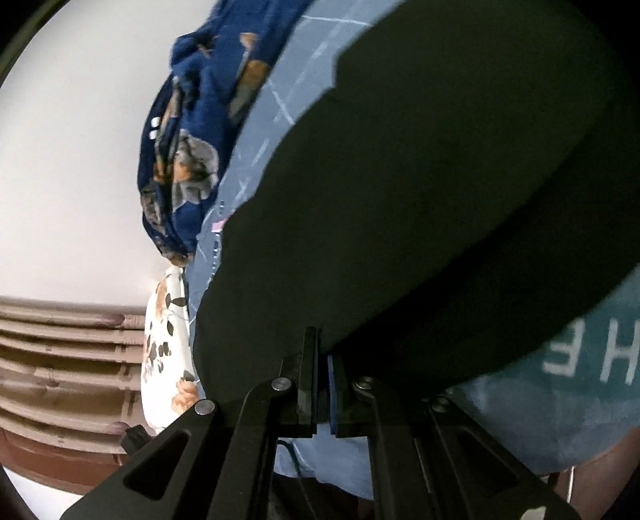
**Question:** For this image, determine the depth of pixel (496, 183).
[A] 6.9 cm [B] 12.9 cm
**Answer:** [A]

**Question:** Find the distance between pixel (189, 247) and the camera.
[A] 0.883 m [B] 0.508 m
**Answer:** [B]

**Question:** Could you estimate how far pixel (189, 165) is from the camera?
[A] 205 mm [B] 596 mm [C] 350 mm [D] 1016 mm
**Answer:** [C]

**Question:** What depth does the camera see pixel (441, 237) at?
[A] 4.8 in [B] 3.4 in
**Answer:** [B]

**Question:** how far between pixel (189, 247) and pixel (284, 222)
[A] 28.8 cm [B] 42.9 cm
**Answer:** [B]

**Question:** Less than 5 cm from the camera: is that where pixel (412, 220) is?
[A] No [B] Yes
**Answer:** [A]

